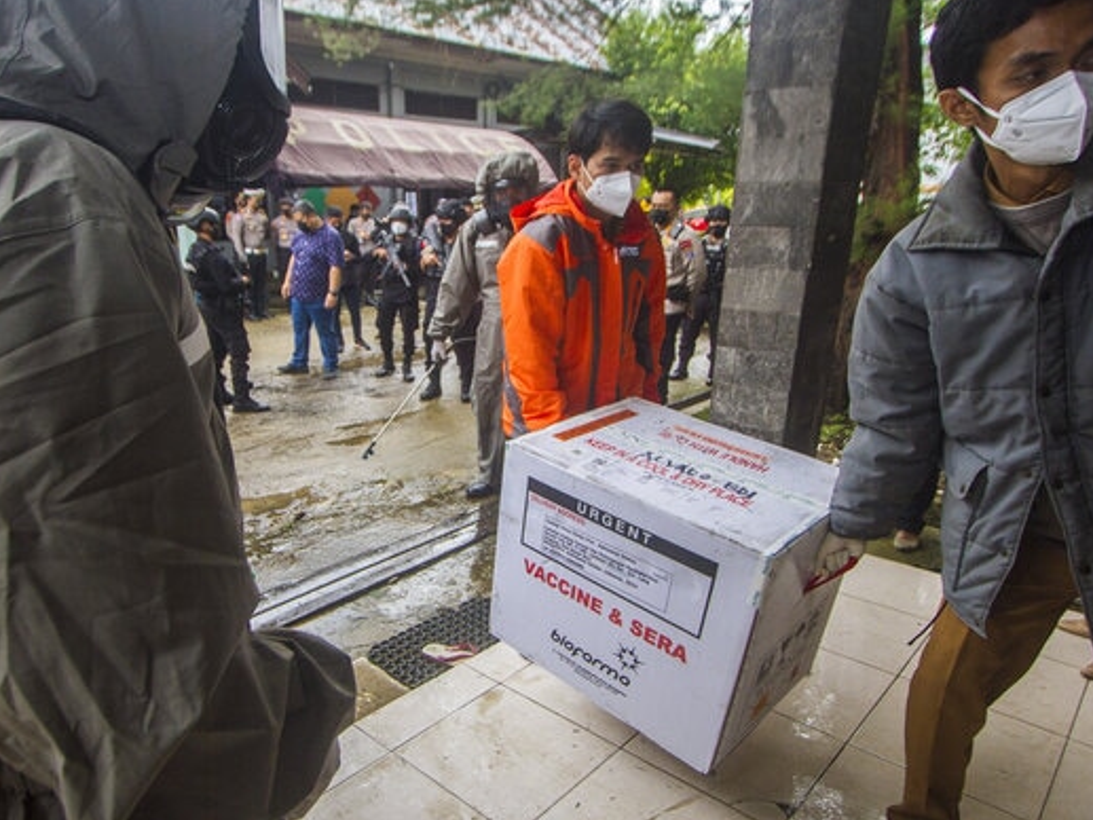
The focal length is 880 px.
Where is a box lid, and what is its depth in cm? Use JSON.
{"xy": [690, 470], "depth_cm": 145.1}
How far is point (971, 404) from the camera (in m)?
1.141
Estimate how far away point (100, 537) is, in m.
0.572
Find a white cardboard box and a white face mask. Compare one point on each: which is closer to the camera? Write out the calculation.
White cardboard box: pixel (664, 569), depth ≈ 134.7 cm
White face mask: pixel (1049, 119), depth ≈ 105.4 cm
Compare the depths: 105.4 < 134.7
Closer: white face mask
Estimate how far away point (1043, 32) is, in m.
1.054
